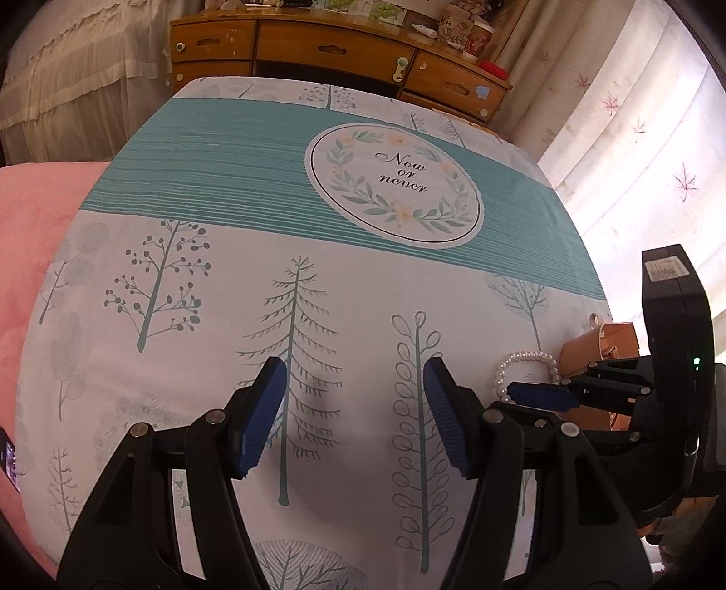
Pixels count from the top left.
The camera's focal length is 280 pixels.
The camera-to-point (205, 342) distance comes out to 0.152 metres.
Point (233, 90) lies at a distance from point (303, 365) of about 0.400 metres.
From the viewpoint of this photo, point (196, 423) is 0.070 metres away.
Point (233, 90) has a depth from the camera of 0.312 metres.
